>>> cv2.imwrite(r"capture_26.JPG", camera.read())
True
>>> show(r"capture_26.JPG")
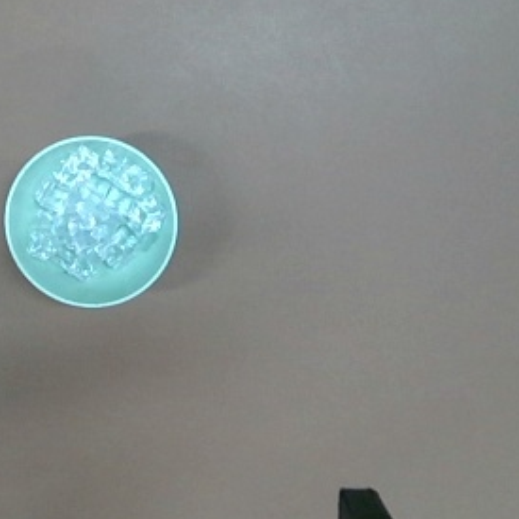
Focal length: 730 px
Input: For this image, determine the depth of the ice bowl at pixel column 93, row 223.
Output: approx. 23.5 inches
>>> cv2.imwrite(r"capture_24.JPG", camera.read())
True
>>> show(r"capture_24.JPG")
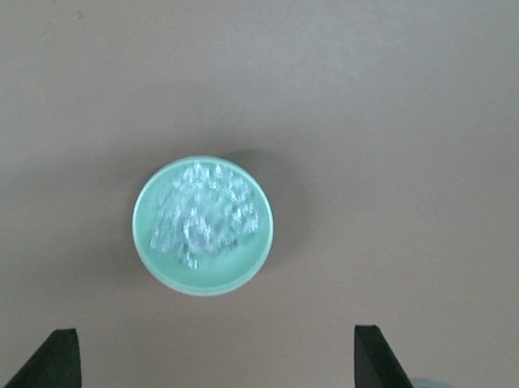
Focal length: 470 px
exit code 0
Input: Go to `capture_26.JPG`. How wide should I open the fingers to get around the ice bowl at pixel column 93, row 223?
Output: approx. 5.4 inches
